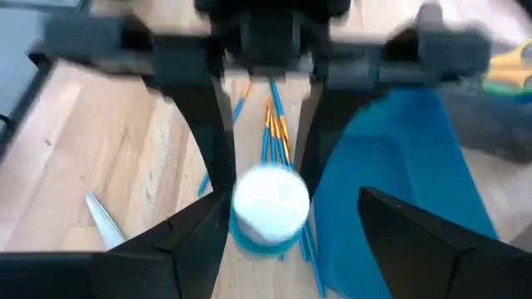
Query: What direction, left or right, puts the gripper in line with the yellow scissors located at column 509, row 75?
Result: right
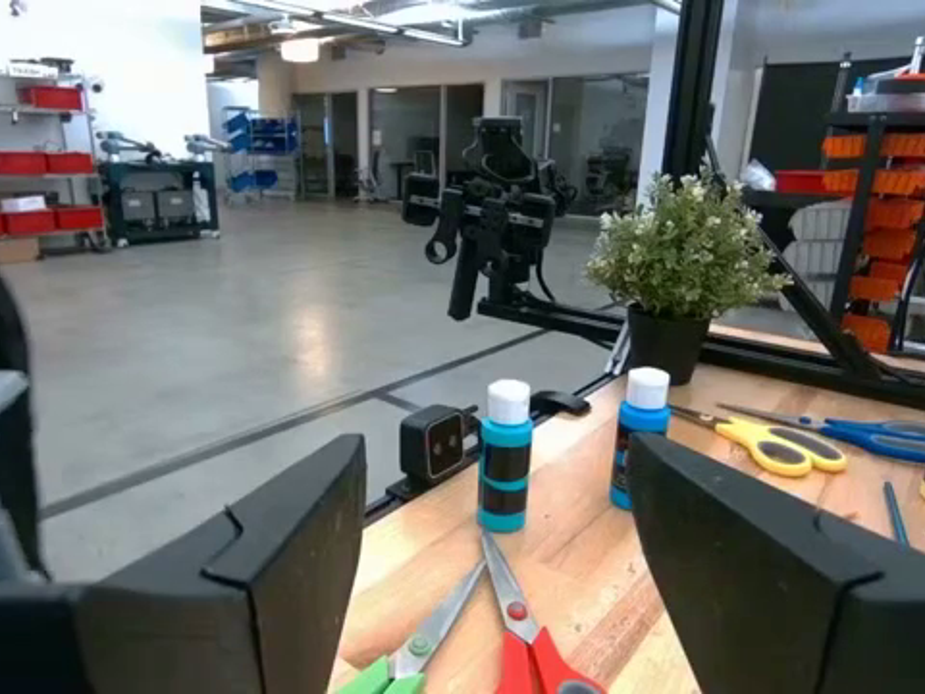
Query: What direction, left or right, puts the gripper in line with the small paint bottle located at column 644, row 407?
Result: right
